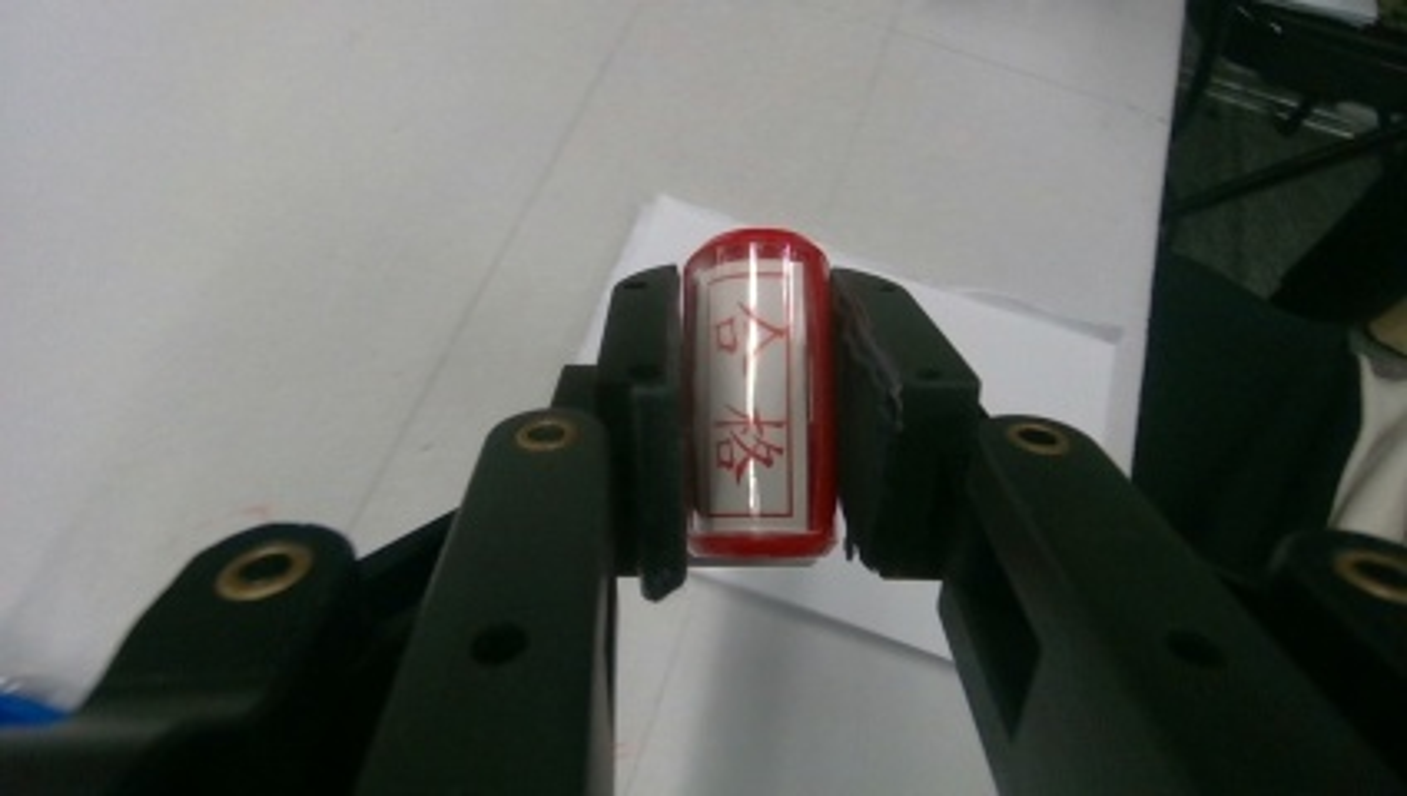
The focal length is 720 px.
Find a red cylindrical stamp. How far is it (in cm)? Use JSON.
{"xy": [758, 270], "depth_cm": 10.4}
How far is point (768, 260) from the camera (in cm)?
10.5
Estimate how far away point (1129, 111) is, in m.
0.264
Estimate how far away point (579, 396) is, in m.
0.093
